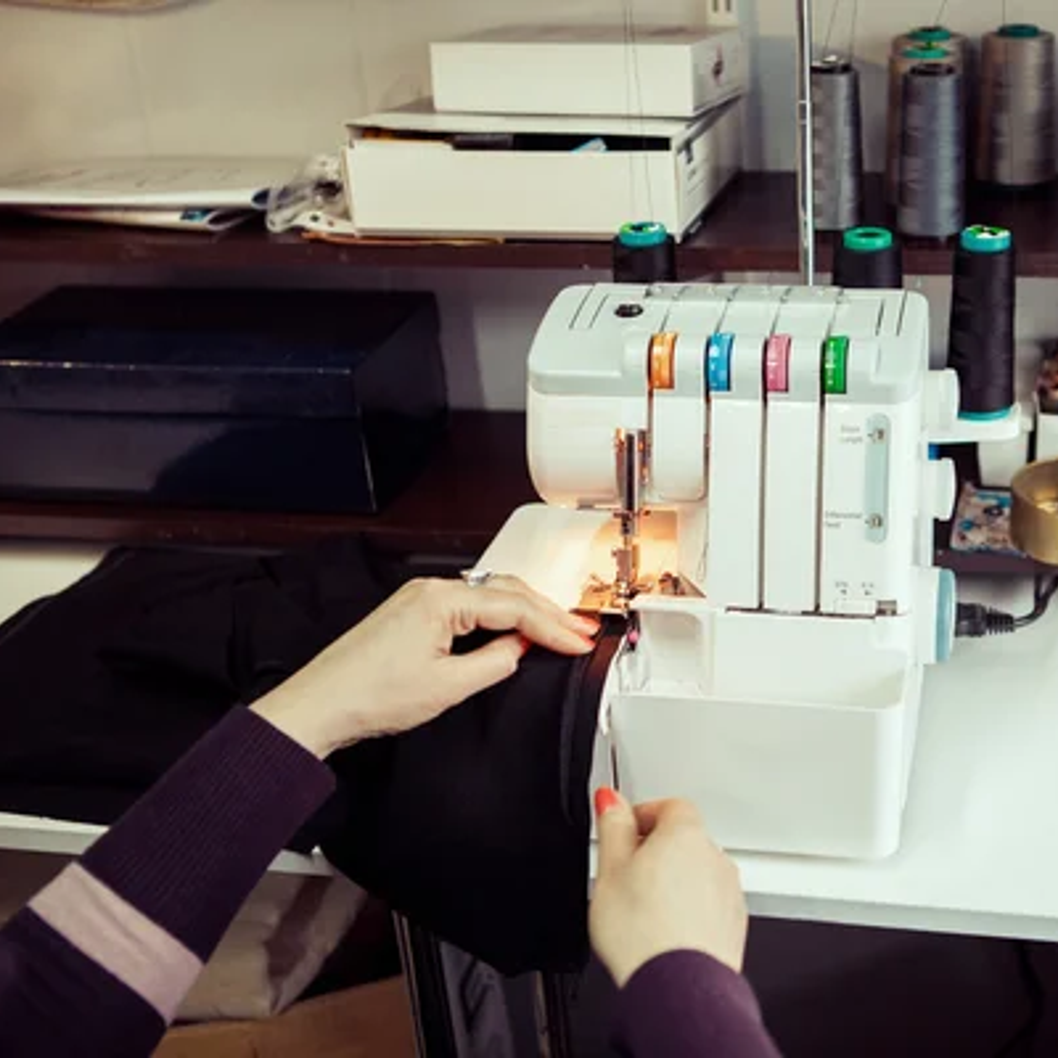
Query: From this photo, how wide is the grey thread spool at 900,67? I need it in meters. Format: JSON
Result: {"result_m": 0.069}
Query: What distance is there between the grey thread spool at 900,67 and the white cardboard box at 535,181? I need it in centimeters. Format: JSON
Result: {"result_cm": 31.7}
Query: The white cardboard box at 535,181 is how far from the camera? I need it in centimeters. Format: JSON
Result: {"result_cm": 192.9}
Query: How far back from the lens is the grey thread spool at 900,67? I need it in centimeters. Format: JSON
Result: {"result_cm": 197.1}
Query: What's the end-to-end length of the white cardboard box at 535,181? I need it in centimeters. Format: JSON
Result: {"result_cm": 31.7}
